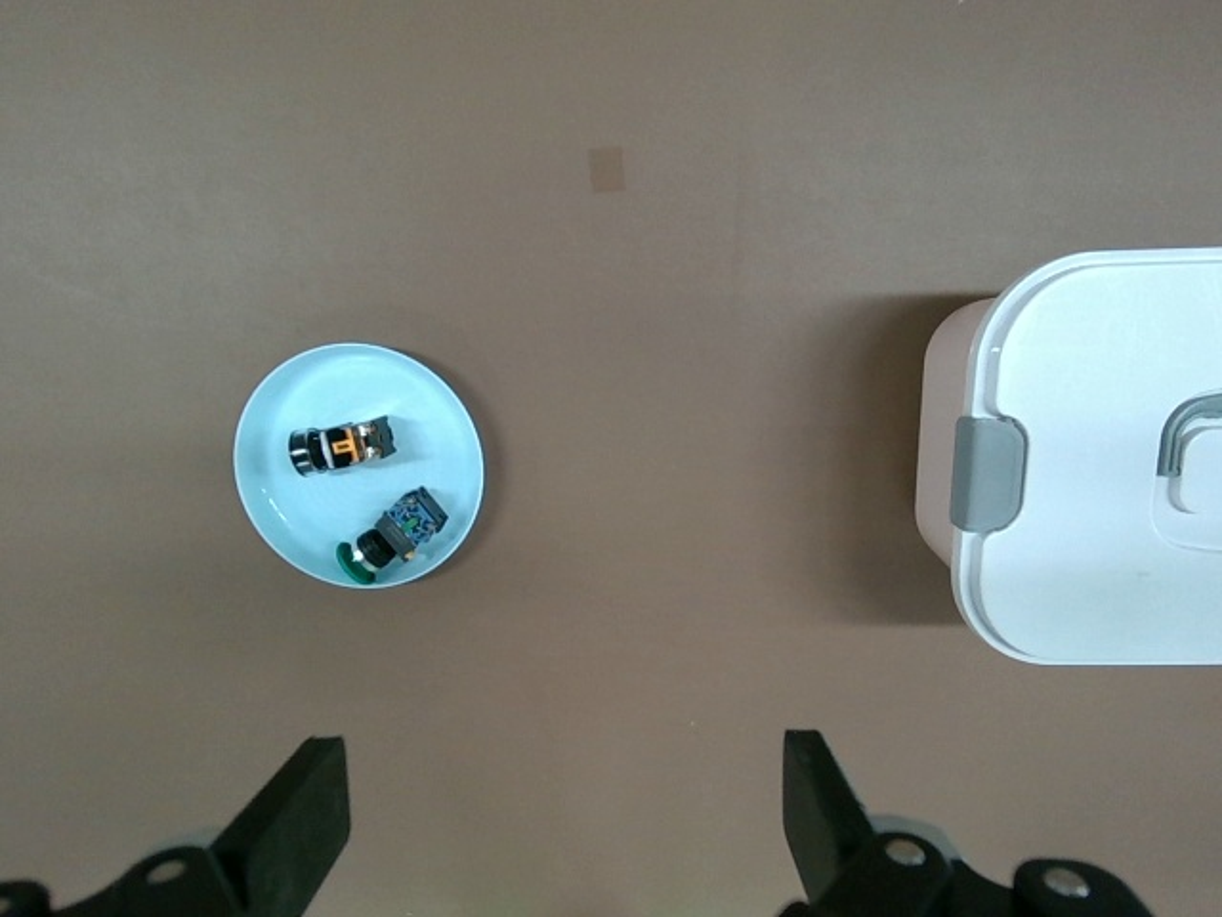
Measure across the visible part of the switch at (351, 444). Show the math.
Physical size ≈ 7.3 cm
Edges: (289, 455), (392, 438)
Apparent size = √((392 − 289)² + (455 − 438)²) = 104 px
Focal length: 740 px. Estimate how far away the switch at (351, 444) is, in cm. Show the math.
Depth = focal length × physical size ÷ apparent size = 740 × 7.3 ÷ 104 = 51.9 cm
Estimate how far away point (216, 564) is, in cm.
58.1
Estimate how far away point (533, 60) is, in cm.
50.9
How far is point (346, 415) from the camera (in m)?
0.56
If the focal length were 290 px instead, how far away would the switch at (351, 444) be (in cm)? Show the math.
Depth = focal length × physical size ÷ apparent size = 290 × 7.3 ÷ 104 = 20.4 cm
